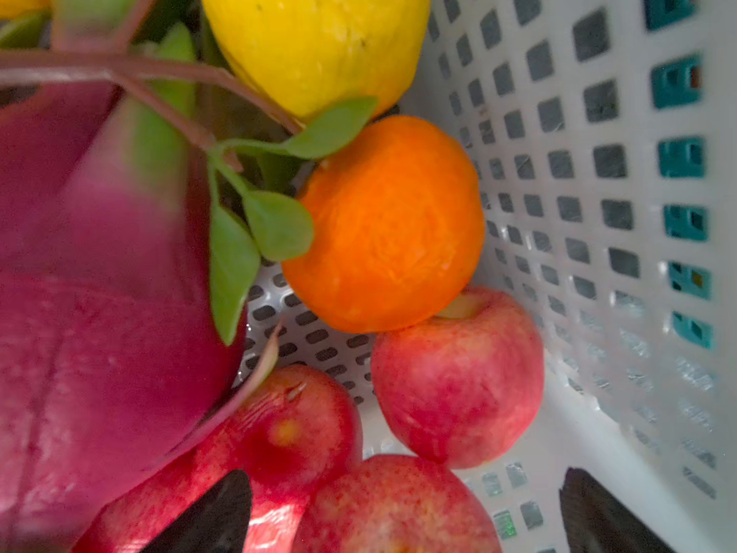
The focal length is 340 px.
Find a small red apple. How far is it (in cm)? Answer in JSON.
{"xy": [457, 369], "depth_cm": 10.6}
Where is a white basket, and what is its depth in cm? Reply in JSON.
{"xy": [722, 437], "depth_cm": 6.9}
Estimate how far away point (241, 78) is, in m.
0.083
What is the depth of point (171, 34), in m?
0.083
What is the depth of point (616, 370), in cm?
9.3
